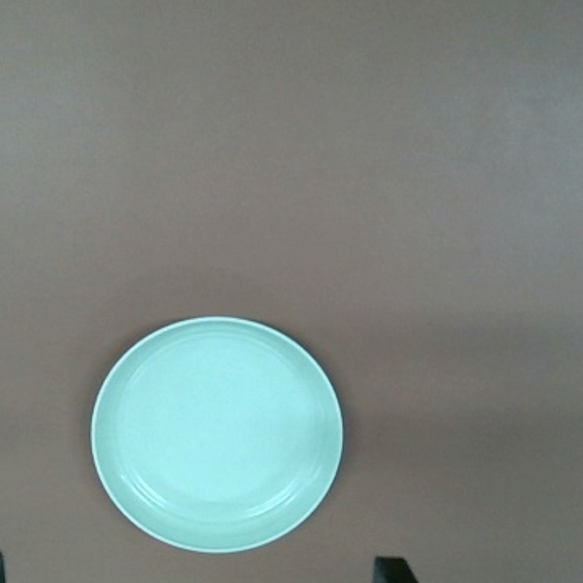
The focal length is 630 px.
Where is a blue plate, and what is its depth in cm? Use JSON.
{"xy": [217, 417], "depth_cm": 51.2}
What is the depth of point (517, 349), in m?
0.505
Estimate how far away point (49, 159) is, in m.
0.469
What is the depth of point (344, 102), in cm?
46.3
